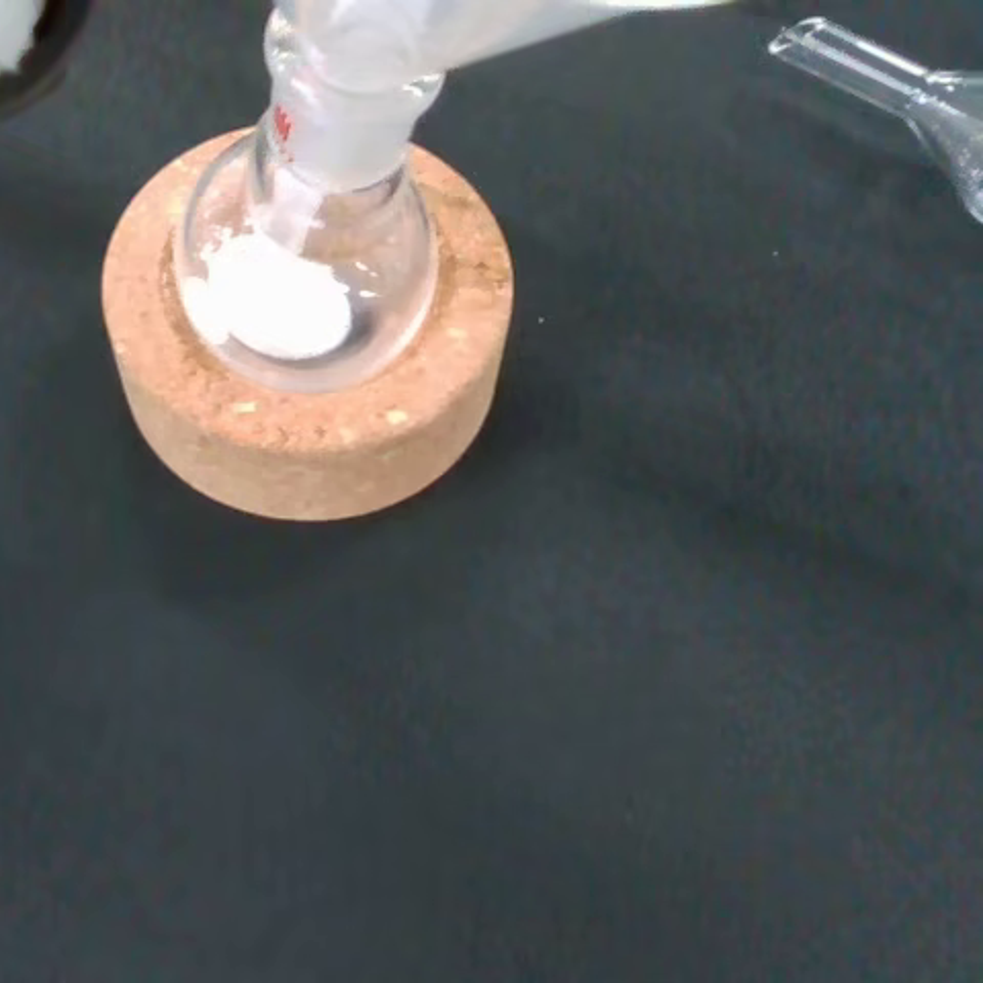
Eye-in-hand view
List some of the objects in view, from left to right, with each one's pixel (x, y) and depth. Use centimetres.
- white powder: [254, 291], 22.7 cm
- clear glass flask: [306, 250], 22.0 cm
- cork ring stand: [375, 445], 22.4 cm
- translucent plastic funnel: [945, 109], 28.2 cm

